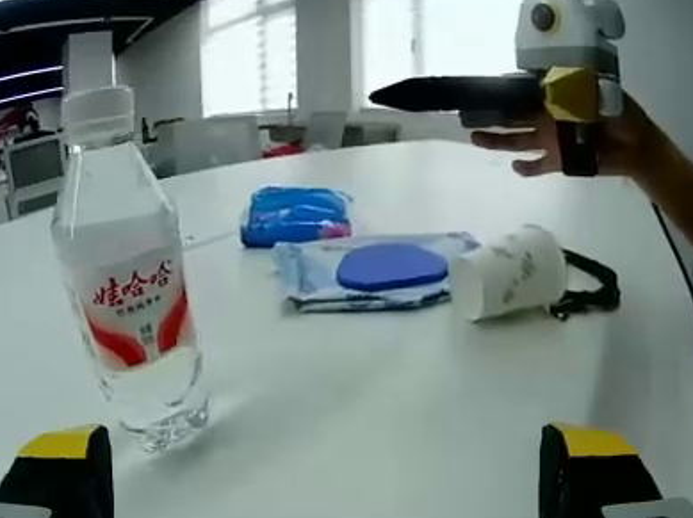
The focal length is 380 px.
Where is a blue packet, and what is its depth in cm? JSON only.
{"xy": [294, 214], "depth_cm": 45.1}
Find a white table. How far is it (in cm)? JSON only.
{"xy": [378, 428], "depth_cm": 19.1}
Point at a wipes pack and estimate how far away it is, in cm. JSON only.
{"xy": [369, 271], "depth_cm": 34.6}
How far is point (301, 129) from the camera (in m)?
2.73
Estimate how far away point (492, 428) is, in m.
0.18
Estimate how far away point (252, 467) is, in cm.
16.5
